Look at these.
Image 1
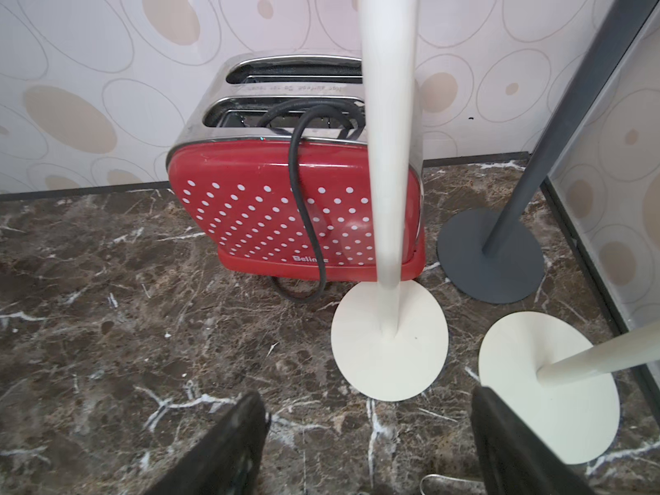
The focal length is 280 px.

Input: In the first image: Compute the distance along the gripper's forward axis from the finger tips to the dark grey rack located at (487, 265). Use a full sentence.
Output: Counting only the direction the gripper points, the dark grey rack located at (487, 265) is ahead of the jaw tips by 0.257 meters.
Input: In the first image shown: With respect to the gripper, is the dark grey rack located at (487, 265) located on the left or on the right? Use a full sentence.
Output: To reach the dark grey rack located at (487, 265), the hand has to go right.
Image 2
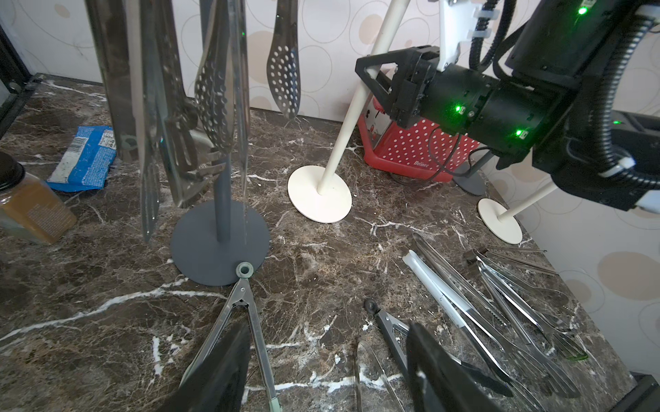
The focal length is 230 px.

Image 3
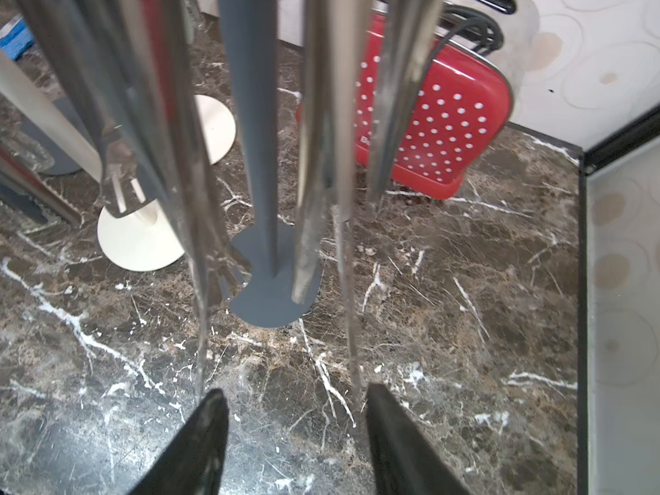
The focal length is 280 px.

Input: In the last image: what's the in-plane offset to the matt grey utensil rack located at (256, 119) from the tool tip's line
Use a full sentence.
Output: Lining the jaws up with the matt grey utensil rack located at (256, 119) requires a translation of 0.018 meters to the left and 0.077 meters up.
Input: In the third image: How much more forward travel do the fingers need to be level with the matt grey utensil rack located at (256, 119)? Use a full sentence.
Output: For the fingertips to be even with the matt grey utensil rack located at (256, 119), the arm must advance 0.064 meters.
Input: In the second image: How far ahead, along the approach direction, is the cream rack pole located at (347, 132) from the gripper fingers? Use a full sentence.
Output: The gripper's remaining advance to be level with the cream rack pole located at (347, 132) is 0.314 meters.
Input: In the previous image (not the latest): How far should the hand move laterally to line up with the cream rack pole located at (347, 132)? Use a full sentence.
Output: In the left-right direction, the cream rack pole located at (347, 132) is displaced from the claw by 0.033 meters to the right.
